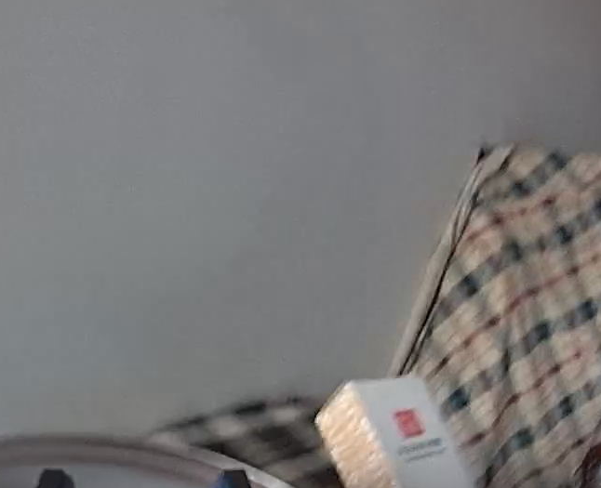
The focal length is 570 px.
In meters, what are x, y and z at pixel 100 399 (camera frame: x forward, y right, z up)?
(0.384, -0.144, -0.113)

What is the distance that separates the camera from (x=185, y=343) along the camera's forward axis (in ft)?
1.417

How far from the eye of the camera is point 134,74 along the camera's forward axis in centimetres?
34.0

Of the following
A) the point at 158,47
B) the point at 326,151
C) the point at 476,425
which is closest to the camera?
the point at 158,47

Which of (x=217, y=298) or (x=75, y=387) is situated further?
(x=217, y=298)

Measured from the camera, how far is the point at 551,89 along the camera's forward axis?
33.26 inches

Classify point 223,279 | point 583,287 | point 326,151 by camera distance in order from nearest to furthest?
point 223,279
point 326,151
point 583,287

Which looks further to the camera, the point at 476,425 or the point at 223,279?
the point at 476,425

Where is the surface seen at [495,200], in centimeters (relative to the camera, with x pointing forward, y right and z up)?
(68.6, 24.7, 6.1)

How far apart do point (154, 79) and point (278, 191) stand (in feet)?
0.482

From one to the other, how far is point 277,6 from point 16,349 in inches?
12.19

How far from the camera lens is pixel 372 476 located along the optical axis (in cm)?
18.1

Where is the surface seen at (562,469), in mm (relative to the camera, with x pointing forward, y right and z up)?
(658, 366, -270)

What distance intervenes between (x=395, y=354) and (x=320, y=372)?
0.468ft

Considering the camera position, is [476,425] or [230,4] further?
[476,425]

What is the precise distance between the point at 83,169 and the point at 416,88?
1.187 ft

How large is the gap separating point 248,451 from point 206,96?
10.75 inches

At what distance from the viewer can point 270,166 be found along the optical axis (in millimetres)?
447

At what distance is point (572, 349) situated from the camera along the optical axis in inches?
26.59

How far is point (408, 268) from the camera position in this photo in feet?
2.119

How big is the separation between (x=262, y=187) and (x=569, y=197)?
0.458 m

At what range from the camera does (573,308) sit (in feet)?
2.226

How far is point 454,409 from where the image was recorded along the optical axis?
2.089 ft
